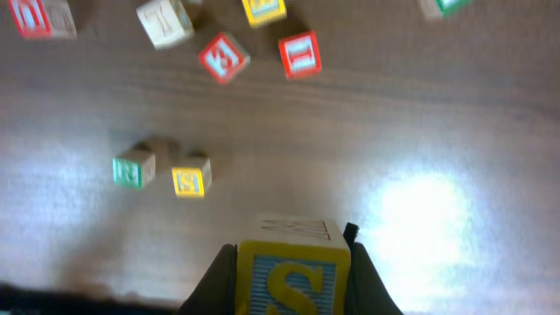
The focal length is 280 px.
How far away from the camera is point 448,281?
359 mm

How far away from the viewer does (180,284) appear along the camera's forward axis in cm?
39.4

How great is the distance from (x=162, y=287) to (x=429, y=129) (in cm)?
39.7

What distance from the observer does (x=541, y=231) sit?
1.050 feet

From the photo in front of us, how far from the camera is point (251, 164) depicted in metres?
0.311

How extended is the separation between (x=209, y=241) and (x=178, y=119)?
16.1 centimetres

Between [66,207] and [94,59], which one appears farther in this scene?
[66,207]

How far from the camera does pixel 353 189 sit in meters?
0.315

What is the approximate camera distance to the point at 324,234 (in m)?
0.082

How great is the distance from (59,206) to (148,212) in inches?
4.62

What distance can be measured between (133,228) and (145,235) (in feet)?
0.058

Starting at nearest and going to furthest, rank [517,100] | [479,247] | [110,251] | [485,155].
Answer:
1. [517,100]
2. [485,155]
3. [479,247]
4. [110,251]

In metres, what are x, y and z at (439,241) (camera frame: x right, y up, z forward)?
(0.193, -0.100, 0.334)

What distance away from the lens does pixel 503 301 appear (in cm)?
36.6

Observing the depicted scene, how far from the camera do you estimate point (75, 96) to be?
294 mm

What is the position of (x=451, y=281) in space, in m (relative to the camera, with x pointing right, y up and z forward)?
(0.221, -0.159, 0.358)

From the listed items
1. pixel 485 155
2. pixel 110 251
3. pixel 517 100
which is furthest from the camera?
pixel 110 251

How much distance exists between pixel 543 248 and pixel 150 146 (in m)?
0.467

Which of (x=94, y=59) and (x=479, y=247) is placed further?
(x=479, y=247)

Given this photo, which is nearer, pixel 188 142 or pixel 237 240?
pixel 188 142

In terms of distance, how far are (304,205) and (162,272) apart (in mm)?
223

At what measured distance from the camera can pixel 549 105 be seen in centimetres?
26.5

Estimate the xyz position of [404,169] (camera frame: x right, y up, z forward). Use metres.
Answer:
(0.135, -0.013, 0.301)
